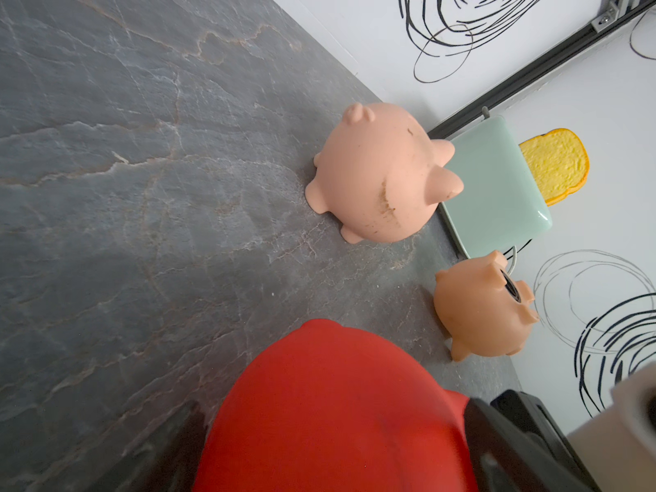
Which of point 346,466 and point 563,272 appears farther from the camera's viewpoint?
point 563,272

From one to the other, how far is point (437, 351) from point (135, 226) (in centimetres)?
33.5

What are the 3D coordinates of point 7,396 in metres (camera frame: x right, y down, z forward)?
(-0.103, 0.045, 0.090)

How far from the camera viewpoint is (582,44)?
57.9 cm

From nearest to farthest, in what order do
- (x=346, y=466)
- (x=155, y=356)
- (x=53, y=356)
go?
(x=346, y=466)
(x=53, y=356)
(x=155, y=356)

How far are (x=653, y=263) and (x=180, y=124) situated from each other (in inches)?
31.50

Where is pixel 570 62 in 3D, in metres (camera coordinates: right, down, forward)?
(0.539, -0.382, 0.604)

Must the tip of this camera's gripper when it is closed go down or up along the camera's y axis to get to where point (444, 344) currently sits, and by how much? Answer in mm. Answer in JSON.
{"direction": "down", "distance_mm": 71}

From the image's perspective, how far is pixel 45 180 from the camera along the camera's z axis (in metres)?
0.116

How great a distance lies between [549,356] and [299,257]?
27.10 inches

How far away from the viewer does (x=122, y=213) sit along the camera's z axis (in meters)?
0.133

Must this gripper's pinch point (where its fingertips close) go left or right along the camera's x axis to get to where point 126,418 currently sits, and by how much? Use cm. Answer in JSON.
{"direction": "left", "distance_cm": 8.1}

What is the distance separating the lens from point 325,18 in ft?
1.380

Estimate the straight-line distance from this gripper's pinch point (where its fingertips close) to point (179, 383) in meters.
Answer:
0.076

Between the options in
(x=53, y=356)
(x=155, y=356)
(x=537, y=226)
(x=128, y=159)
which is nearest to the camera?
(x=53, y=356)

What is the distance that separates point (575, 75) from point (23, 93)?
2.877ft

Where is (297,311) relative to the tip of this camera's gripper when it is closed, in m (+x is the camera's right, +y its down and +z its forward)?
(-0.023, -0.008, 0.098)

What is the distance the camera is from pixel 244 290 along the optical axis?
168 mm

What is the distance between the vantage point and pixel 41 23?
0.449ft

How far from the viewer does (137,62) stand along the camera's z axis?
0.169 m

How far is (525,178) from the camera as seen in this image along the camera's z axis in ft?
1.527

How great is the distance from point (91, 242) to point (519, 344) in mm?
397

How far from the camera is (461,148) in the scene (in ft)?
1.702

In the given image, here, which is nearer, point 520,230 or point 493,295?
point 493,295

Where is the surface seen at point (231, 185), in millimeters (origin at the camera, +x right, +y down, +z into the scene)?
(-66, -38, 189)

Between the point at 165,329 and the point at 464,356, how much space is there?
34.9 cm
